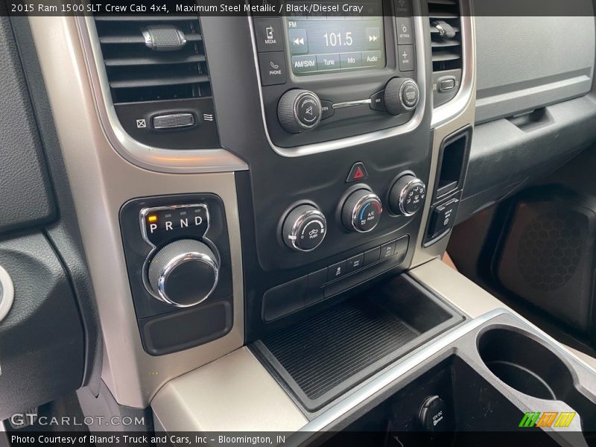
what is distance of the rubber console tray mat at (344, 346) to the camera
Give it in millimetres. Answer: 753 mm
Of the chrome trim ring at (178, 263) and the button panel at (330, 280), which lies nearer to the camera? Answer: the chrome trim ring
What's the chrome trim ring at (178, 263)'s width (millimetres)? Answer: 55 mm
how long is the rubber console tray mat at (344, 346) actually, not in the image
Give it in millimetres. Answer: 206 mm
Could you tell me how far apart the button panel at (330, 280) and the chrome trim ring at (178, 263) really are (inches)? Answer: 7.9 in
